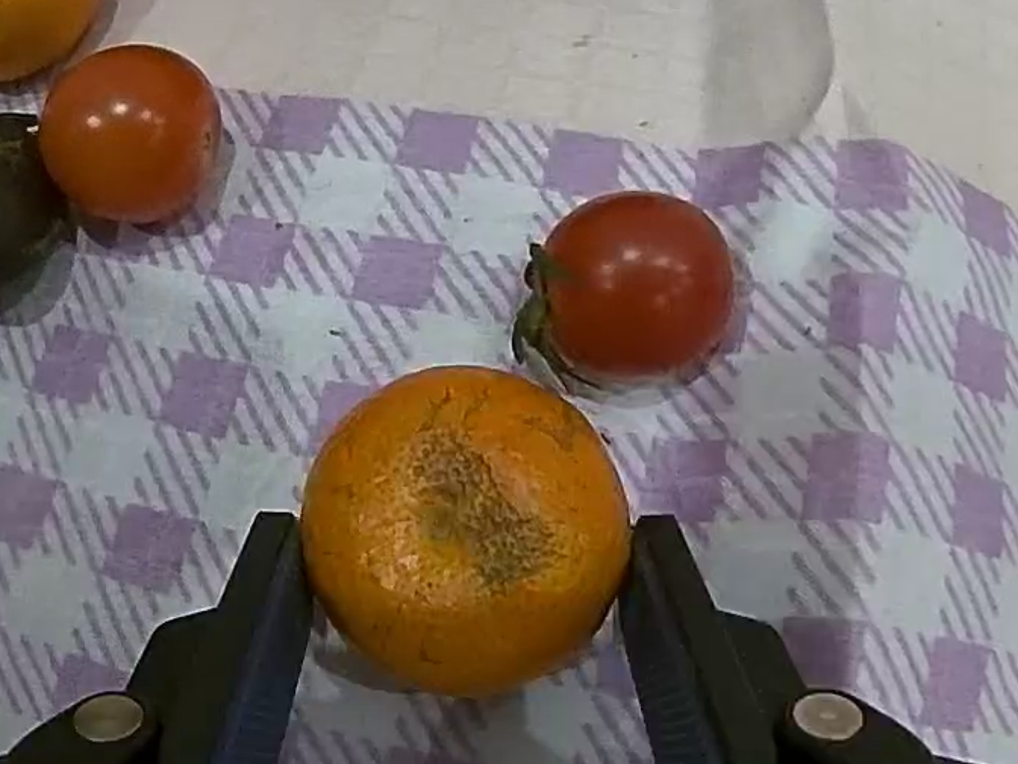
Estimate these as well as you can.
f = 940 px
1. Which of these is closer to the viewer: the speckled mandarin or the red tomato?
the speckled mandarin
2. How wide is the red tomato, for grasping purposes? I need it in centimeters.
3.0 centimetres
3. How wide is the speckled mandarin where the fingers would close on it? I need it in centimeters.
3.9 centimetres
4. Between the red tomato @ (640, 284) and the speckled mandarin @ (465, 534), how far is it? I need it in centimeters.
4.2 centimetres
